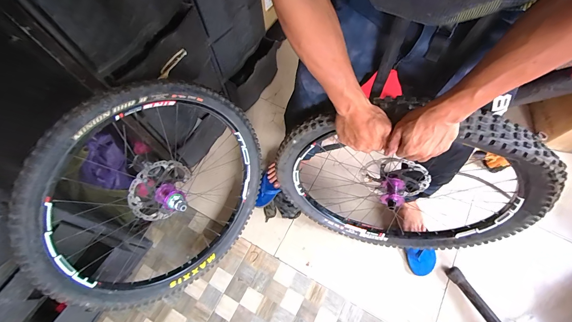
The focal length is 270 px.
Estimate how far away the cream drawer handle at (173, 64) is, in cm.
74.7
